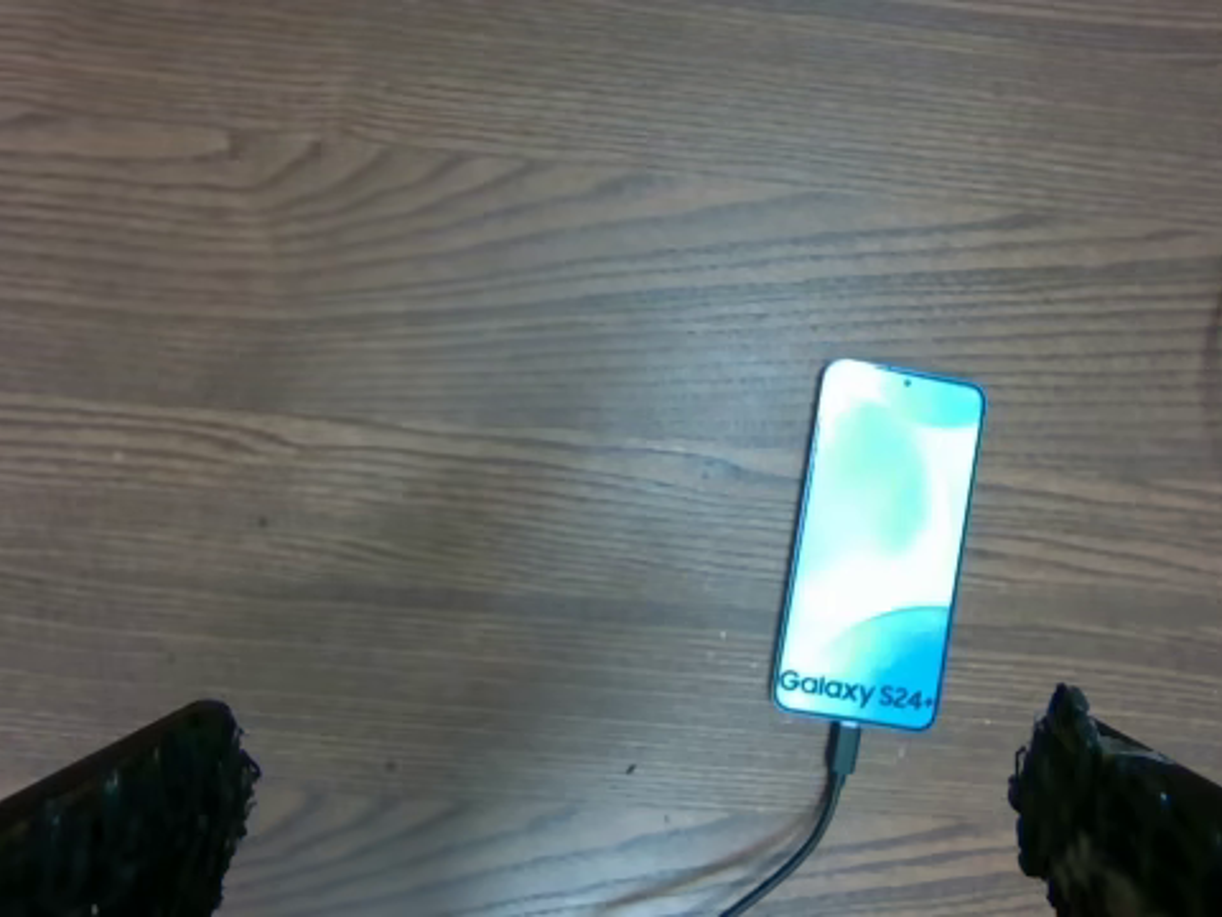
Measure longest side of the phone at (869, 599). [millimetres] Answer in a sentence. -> The estimated length of the phone at (869, 599) is 157 millimetres.
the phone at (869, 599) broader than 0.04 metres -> Yes.
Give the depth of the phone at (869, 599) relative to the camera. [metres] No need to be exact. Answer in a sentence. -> Seen from the camera, the phone at (869, 599) lies at a depth of 0.37 metres.
